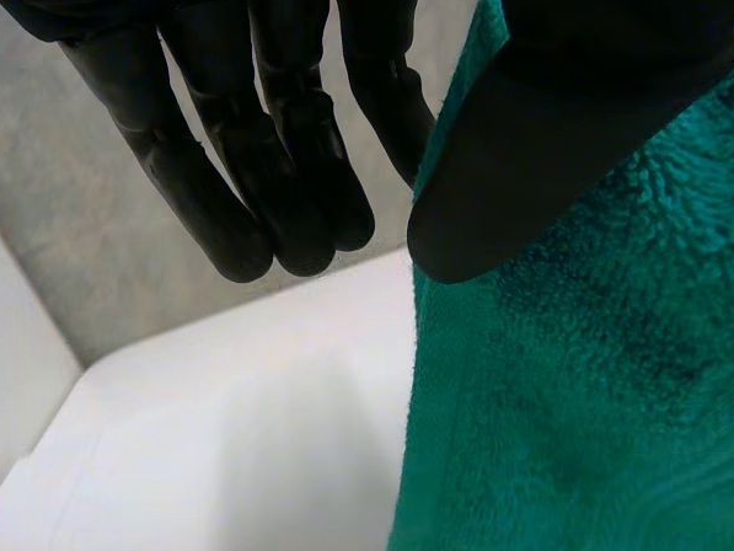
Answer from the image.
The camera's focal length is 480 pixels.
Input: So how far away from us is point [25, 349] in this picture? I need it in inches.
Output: approximately 17.8 in
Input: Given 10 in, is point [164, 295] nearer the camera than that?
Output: no
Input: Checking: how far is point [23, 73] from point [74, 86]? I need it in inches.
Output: approximately 1.7 in
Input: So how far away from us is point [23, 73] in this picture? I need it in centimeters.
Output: approximately 45.1 cm
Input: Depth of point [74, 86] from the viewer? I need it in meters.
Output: approximately 0.463 m
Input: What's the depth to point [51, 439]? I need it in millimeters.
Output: approximately 412 mm
